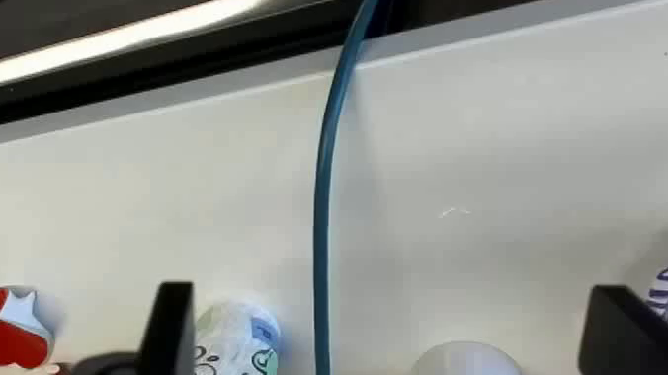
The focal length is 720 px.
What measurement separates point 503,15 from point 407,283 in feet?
0.58

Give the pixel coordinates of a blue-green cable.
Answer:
(322, 225)

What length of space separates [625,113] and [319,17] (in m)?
0.18

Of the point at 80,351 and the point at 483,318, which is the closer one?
the point at 483,318

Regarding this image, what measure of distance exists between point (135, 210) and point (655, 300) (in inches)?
12.67

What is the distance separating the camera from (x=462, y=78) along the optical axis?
0.41m

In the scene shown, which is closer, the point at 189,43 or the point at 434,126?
the point at 434,126

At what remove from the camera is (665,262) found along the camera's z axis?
44.5cm

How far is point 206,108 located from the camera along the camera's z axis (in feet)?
1.43

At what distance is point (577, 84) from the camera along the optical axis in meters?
0.40

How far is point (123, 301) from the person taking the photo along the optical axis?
52.8 centimetres

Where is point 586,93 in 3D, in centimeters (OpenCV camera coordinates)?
(13.0, -4.8, 40.1)

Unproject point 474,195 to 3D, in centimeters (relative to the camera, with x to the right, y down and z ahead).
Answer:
(8.2, 0.6, 44.1)

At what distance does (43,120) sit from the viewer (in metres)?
0.47

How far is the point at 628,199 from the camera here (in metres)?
0.43

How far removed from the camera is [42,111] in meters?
0.50

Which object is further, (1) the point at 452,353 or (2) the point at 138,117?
(1) the point at 452,353

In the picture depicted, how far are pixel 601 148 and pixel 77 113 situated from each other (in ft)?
1.04
